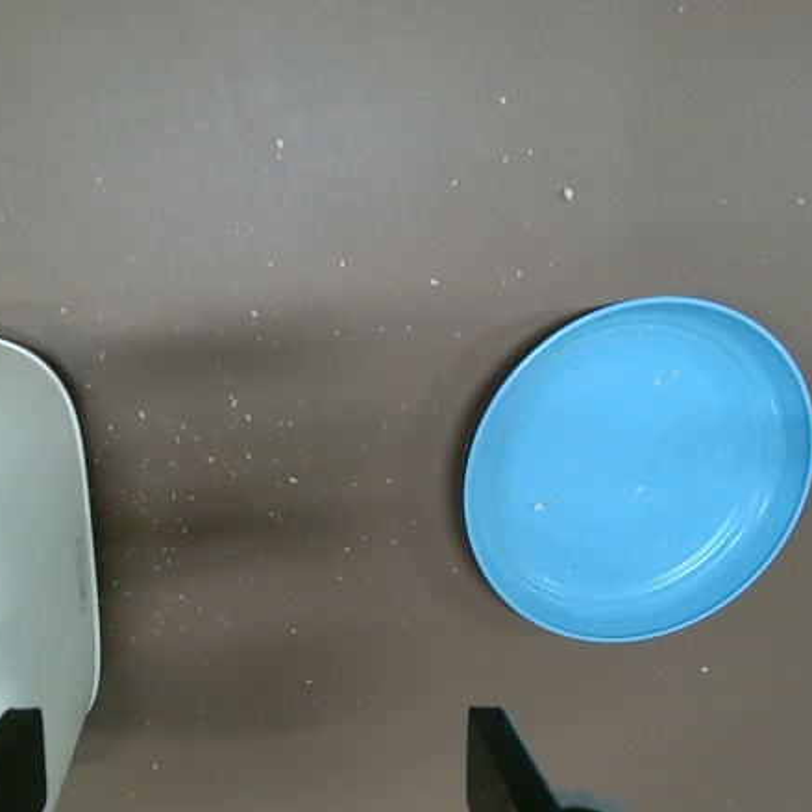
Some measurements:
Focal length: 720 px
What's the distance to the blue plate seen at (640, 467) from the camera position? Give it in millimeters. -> 403 millimeters.
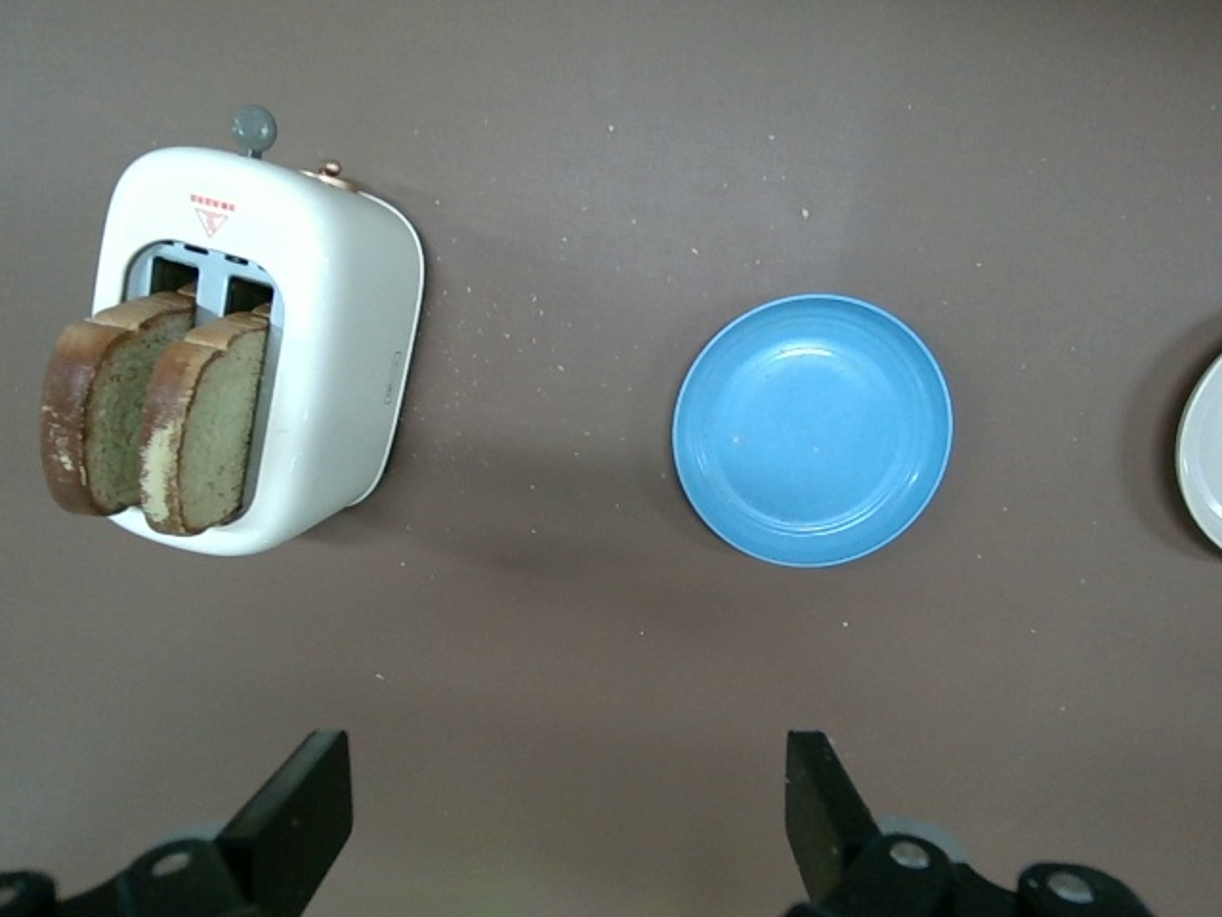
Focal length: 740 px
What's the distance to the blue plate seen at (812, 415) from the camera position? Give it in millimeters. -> 542 millimeters.
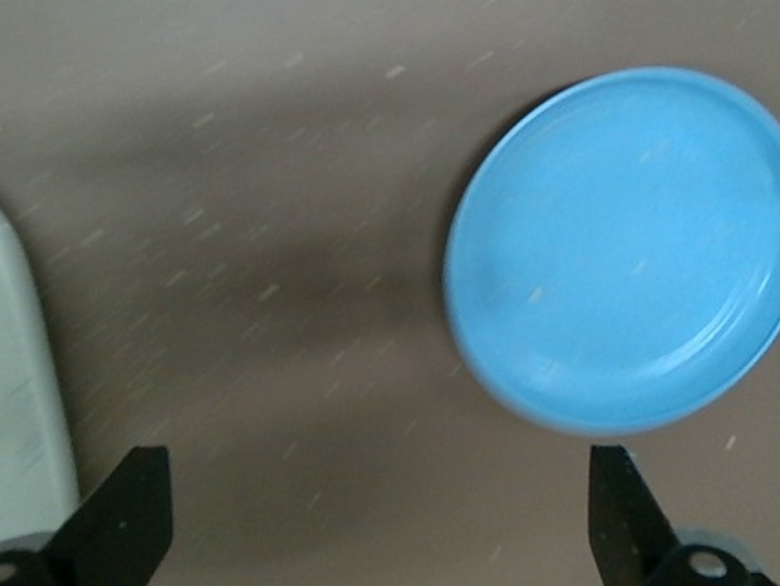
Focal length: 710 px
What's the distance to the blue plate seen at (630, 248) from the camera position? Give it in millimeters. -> 386 millimeters.
